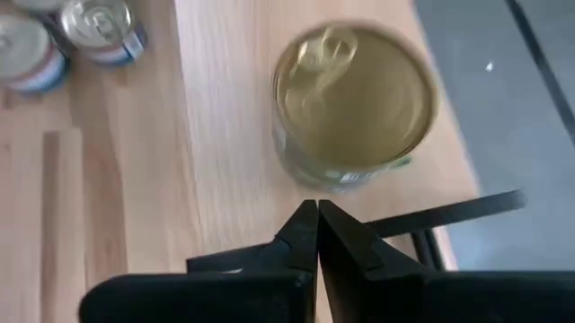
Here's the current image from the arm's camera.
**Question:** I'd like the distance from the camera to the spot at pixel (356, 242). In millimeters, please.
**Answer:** Looks like 71 mm.

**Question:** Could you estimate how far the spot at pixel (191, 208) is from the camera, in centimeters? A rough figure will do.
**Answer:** 33 cm.

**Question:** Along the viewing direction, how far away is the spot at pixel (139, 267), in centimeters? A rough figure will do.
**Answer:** 31 cm, roughly.

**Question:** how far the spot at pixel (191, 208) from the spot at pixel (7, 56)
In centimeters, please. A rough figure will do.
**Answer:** Straight line: 27 cm.

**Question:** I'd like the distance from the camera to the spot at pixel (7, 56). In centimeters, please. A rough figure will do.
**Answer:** It's roughly 33 cm from the lens.

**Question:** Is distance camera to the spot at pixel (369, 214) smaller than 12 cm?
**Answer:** No

